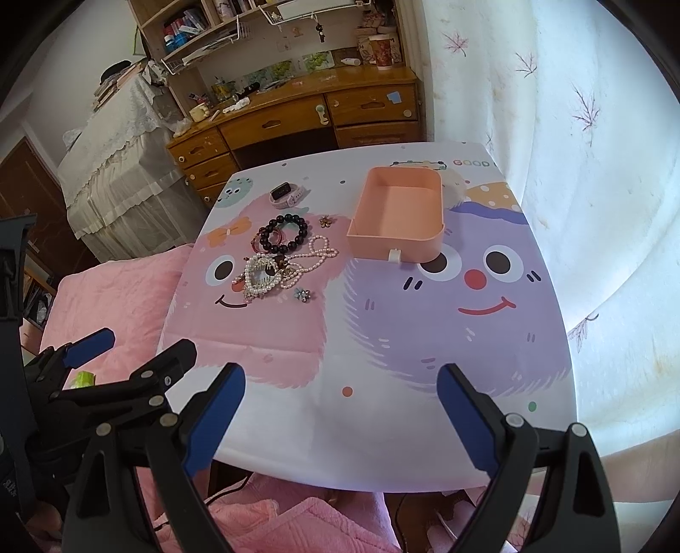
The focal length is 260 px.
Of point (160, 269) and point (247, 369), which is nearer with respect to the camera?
point (247, 369)

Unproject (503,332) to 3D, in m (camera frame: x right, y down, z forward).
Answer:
(0.207, 0.050, 0.282)

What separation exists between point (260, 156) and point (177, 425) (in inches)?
51.59

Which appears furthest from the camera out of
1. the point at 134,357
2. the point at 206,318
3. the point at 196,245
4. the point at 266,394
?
the point at 134,357

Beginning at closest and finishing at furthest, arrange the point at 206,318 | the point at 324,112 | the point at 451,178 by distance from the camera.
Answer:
the point at 206,318, the point at 451,178, the point at 324,112

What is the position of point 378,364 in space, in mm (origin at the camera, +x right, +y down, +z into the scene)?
(44, 85, 302)

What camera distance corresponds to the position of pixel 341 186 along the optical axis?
1.599 feet

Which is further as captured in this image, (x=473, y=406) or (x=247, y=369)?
(x=247, y=369)

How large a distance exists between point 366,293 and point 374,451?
204mm

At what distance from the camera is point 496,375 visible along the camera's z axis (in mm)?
259

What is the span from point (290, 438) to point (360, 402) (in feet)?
0.318

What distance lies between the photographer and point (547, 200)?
0.883 ft

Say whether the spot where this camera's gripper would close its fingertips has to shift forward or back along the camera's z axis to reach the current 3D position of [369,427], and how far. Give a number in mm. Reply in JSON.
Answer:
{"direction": "forward", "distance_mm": 138}

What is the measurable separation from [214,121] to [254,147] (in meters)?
0.251

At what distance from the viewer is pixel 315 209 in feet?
1.529

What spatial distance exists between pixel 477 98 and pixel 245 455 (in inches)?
32.28

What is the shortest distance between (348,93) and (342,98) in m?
0.030

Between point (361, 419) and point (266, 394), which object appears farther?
point (266, 394)

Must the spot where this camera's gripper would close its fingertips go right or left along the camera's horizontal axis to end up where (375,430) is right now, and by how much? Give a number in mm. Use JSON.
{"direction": "right", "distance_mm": 37}

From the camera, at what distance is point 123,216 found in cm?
118.5

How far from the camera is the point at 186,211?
49.66 inches

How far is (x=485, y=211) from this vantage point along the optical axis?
383mm

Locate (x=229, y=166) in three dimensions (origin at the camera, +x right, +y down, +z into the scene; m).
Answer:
(-0.543, -0.614, 1.073)

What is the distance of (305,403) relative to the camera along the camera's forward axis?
0.296 m

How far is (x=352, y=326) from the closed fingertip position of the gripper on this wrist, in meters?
0.206

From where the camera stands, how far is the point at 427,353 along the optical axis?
29.5cm

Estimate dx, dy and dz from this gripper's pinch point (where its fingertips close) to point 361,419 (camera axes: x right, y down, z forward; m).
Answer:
(0.022, 0.108, 0.144)
